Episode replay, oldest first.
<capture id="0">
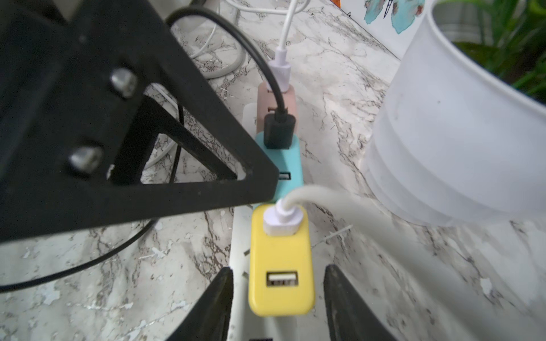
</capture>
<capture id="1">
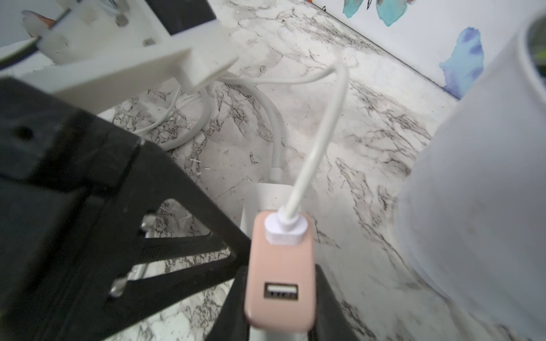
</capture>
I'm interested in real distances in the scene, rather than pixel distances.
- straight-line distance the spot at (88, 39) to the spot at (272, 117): 14.6 cm
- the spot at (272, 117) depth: 20.6 cm
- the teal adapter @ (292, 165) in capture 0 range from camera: 9.9 cm
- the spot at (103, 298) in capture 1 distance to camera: 6.1 cm
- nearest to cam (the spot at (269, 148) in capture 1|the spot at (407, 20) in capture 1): the spot at (269, 148) in capture 1
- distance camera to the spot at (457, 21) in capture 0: 12.0 cm
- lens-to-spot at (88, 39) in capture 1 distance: 8.4 cm
